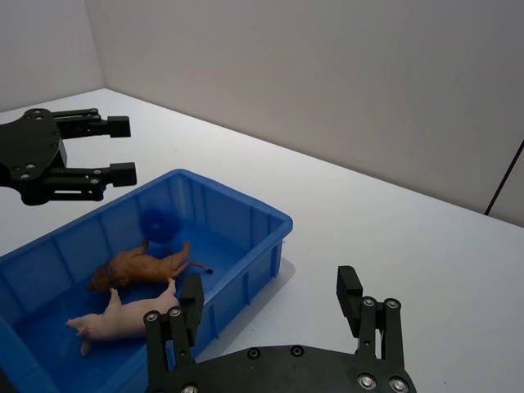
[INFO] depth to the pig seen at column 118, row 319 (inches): 11
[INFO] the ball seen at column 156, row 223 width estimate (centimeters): 5
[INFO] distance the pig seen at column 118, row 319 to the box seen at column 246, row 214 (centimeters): 16
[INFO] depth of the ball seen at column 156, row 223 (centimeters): 37
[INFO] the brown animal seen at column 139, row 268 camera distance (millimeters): 329
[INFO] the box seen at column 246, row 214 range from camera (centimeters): 37
